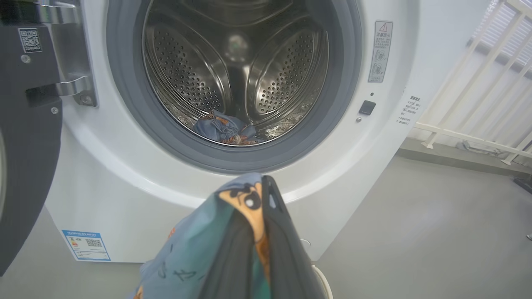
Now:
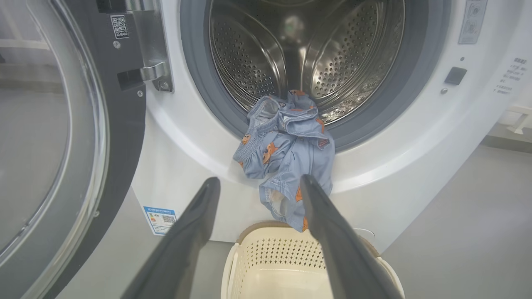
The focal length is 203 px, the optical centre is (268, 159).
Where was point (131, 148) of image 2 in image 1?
[42, 171]
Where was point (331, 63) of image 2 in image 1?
[274, 82]
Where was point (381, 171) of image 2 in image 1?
[311, 186]
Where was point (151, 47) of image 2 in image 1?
[73, 61]
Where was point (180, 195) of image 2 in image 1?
[107, 216]
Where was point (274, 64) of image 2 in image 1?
[218, 78]
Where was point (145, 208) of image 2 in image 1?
[64, 232]
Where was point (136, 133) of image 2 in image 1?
[48, 153]
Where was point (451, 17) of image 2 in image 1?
[362, 60]
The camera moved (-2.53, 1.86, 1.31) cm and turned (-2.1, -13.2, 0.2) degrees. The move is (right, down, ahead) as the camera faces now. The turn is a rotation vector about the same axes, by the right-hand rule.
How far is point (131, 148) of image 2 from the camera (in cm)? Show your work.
Same point in image 1: (42, 171)
Lens distortion: too large to triangulate
Estimated depth ≈ 25.8 cm
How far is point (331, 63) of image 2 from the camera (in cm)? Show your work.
Same point in image 1: (274, 82)
Lens distortion: small
Corrected for the turn = (274, 82) rotated by (2.1, 13.2, -0.2) degrees = (322, 70)
Parallax in x = 322 - 331 = -9 px, too small to triangulate
Estimated depth ≈ 59.7 cm
